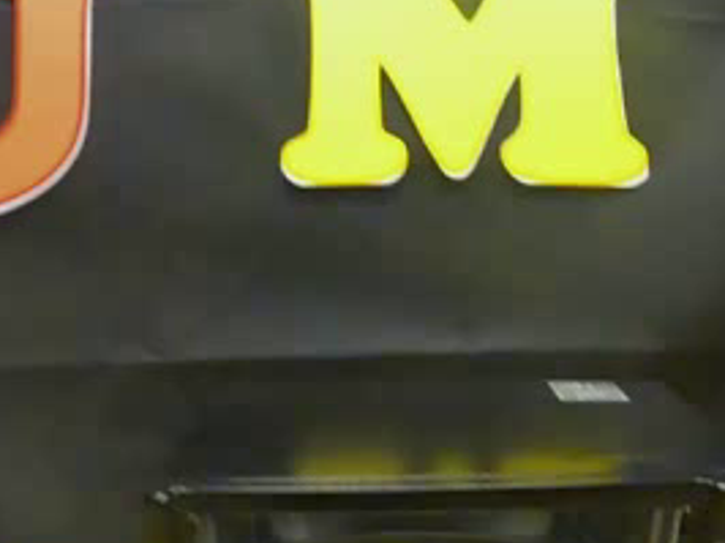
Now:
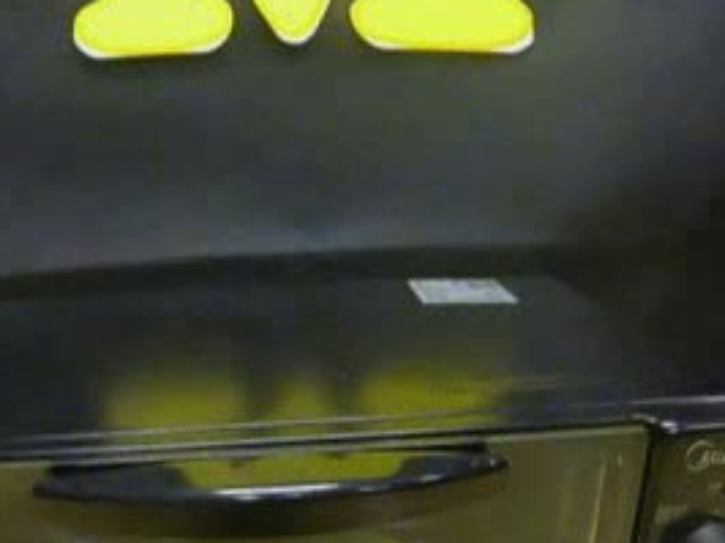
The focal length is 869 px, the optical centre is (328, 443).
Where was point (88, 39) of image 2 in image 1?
[293, 170]
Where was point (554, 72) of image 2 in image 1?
[666, 203]
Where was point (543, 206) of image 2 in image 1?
[656, 318]
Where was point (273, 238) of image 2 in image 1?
[441, 339]
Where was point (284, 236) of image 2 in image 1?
[450, 337]
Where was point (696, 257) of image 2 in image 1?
out of view
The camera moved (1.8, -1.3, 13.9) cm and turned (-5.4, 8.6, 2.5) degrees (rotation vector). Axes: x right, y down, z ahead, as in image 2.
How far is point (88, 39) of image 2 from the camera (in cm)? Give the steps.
Match in image 1: (293, 170)
Lens distortion: too large to triangulate
Estimated depth ≈ 48.6 cm
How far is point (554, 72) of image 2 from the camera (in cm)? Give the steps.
Match in image 1: (666, 203)
Lens distortion: too large to triangulate
Estimated depth ≈ 54.8 cm
